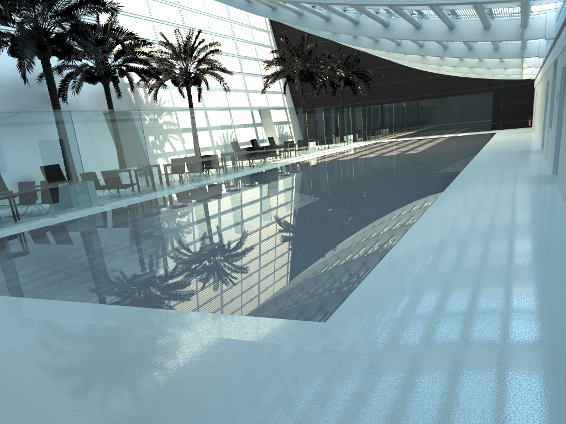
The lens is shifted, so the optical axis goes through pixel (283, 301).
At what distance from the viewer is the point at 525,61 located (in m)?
23.4

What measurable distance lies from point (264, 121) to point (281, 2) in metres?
9.09

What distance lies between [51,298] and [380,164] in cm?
1520

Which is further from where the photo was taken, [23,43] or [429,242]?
[23,43]

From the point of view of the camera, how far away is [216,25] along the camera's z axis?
32599 millimetres

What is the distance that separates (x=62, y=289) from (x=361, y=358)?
169 inches

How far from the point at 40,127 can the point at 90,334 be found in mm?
10298

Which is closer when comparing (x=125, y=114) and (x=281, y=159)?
(x=125, y=114)

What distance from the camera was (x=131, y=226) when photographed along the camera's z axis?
10245mm

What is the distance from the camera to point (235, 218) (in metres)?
9.95

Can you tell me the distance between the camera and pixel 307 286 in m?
5.26

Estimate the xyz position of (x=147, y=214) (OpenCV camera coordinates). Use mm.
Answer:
(-3309, -2126, 11750)

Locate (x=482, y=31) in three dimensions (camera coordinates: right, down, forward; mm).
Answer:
(5660, -7652, 13650)

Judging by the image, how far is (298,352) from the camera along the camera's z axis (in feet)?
11.9

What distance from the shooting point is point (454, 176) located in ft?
42.7

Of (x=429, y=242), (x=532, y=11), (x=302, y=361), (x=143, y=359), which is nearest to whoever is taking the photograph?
(x=302, y=361)

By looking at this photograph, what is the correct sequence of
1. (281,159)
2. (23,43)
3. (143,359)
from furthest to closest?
(281,159) → (23,43) → (143,359)

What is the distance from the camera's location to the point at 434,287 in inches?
185

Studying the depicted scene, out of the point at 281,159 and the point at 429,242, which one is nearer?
the point at 429,242

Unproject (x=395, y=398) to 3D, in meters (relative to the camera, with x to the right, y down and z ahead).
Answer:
(0.68, 0.58, 2.91)

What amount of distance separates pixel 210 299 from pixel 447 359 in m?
2.69

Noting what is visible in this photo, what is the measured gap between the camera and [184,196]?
14.7 m

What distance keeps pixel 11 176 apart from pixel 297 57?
850 inches
